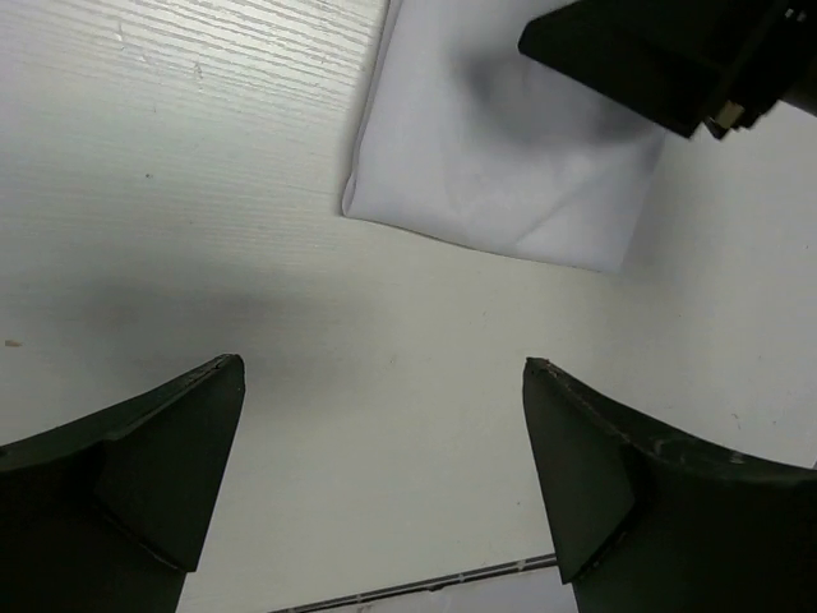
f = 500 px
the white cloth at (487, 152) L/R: right
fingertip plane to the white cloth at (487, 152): 178 mm
